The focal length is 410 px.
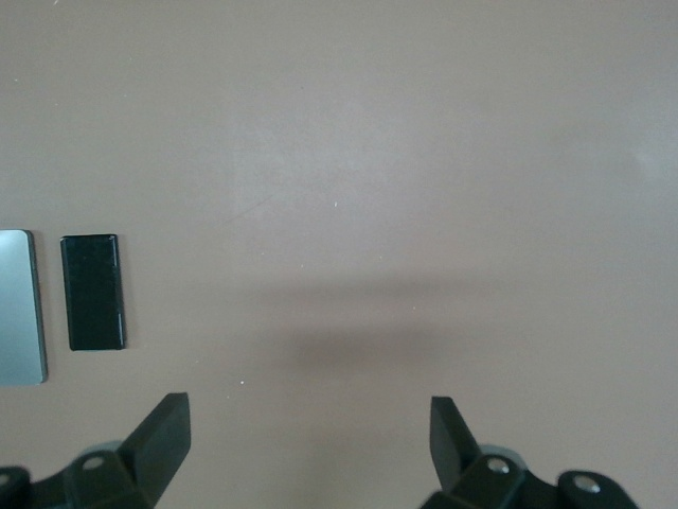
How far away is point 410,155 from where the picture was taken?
54.2 centimetres

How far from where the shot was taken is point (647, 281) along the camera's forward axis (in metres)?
0.562

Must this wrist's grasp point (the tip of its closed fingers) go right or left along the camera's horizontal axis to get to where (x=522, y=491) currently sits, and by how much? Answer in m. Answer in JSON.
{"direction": "right", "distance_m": 0.055}

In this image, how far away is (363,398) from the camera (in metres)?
0.573

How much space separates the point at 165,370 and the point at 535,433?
20.86 inches

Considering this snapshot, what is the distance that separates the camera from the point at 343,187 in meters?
0.545

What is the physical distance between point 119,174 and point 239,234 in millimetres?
178

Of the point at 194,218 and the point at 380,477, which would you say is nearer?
the point at 194,218

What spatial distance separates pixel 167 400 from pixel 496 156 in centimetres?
51.6

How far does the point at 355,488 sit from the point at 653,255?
1.737 ft

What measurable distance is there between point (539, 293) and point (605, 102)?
0.876 ft

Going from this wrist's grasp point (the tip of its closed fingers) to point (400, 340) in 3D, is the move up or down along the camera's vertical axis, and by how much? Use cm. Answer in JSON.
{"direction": "down", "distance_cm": 5.7}

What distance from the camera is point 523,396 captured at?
0.575 metres

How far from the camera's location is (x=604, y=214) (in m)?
0.552

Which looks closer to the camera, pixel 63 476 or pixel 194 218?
pixel 63 476

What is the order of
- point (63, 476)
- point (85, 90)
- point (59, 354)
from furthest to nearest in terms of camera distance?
point (59, 354) > point (85, 90) > point (63, 476)

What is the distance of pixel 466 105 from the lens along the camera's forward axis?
53.6 cm

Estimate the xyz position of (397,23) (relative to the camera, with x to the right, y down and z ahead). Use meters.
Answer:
(0.072, -0.299, 0.525)

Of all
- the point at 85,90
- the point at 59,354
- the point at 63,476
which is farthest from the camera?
the point at 59,354

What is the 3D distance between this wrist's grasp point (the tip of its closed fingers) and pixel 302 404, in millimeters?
437

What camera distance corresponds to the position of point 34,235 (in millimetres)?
546

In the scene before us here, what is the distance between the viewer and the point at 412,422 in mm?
577

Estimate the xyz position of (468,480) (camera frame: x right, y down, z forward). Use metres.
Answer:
(0.031, 0.056, 0.101)

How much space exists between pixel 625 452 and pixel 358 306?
1.446 ft

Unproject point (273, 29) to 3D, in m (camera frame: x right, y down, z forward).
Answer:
(-0.087, -0.292, 0.524)

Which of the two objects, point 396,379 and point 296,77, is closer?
point 296,77

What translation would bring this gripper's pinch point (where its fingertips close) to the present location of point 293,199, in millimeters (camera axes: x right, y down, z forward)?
(-53, -134, 382)
